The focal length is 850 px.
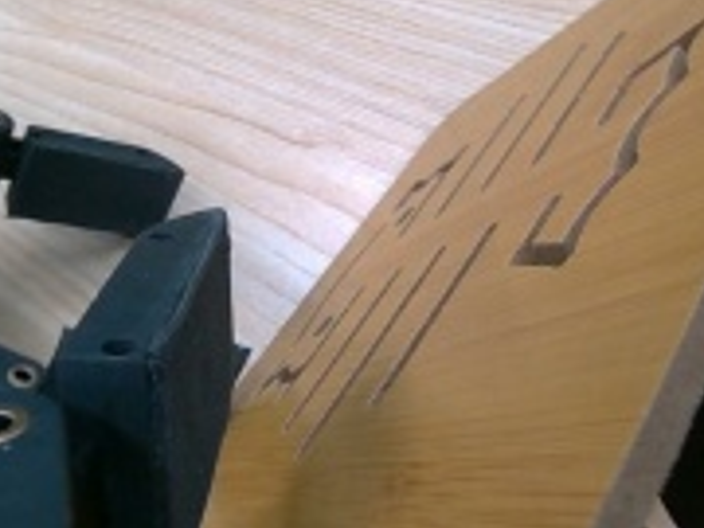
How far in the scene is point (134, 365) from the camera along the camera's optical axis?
7.5 cm

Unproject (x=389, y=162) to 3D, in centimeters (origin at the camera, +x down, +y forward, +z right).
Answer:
(-2.8, 23.3, 1.0)

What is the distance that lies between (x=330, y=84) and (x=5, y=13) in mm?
139

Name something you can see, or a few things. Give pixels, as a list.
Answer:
- raised bamboo panel (537,326)

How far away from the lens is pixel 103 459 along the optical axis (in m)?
0.077

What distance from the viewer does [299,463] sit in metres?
0.123

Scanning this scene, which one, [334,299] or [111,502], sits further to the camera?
[334,299]

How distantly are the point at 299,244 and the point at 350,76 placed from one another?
66mm

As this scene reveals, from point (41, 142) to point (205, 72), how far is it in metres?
0.083

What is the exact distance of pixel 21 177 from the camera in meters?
0.204

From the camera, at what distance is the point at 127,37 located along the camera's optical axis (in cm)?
29.1

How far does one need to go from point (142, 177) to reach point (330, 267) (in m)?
0.054

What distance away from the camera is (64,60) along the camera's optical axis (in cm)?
28.8

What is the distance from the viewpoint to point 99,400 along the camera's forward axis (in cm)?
7.6

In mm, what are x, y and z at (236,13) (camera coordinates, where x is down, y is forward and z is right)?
(-85, 288, -39)

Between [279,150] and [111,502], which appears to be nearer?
[111,502]

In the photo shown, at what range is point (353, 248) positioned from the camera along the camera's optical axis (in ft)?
0.664
